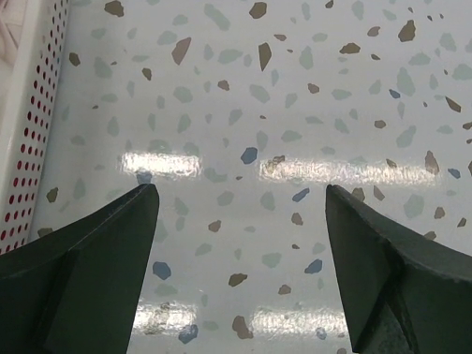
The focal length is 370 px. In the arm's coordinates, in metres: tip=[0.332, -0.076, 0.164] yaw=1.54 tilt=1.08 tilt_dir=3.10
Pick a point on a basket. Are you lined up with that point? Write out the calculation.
Basket: at (22, 138)
Spot straight below the gripper: (244, 206)
Gap right in the picture ≈ -0.148 m
Gap up in the picture ≈ 0.042 m
Picture right, in the arm's axes = (cos(yaw), sin(yaw)) = (cos(1.54), sin(1.54)) = (0.031, 1.000)
Picture up, in the arm's axes = (-sin(yaw), cos(yaw)) = (-1.000, 0.031)
Move = gap right × picture right + gap up × picture up = -0.148 × (0.031, 1.000) + 0.042 × (-1.000, 0.031) = (-0.047, -0.147) m
Goal = tip + move = (0.332, -0.076) + (-0.047, -0.147) = (0.285, -0.223) m
Length of the move = √((-0.047)² + (-0.147)²) = 0.154 m
Lined up (within 0.02 m)? 0.154 ≥ 0.02, so no
